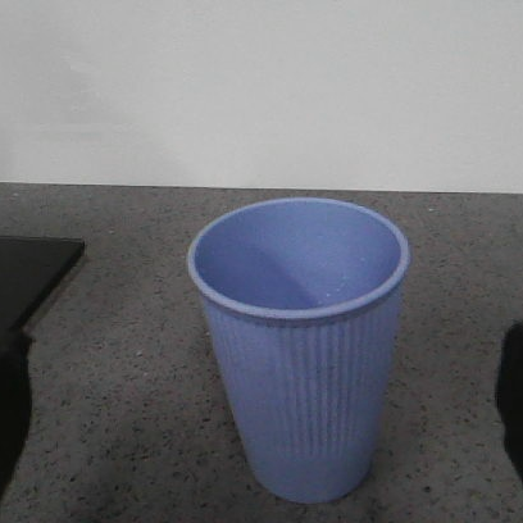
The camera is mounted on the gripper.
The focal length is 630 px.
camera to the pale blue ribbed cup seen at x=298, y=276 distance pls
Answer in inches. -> approx. 10.8 in
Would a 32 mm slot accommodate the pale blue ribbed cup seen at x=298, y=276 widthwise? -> nope
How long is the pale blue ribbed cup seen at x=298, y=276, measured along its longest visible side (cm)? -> approx. 11.8 cm
